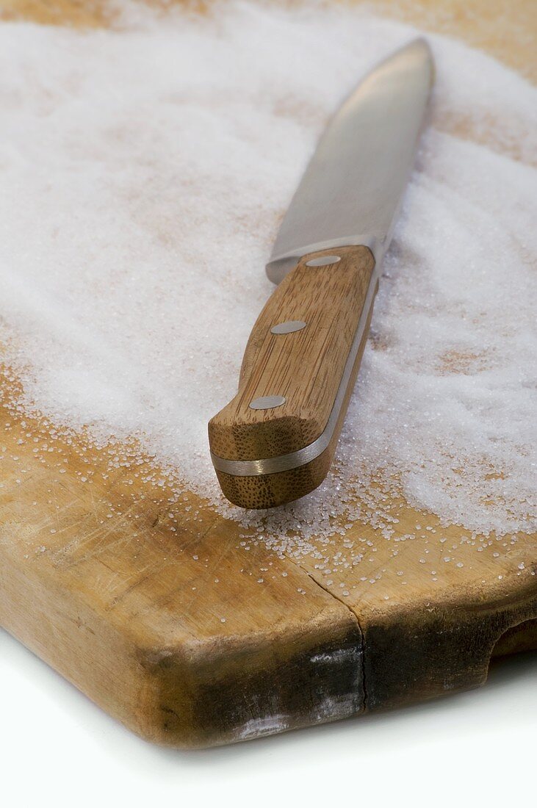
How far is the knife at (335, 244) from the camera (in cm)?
68.7
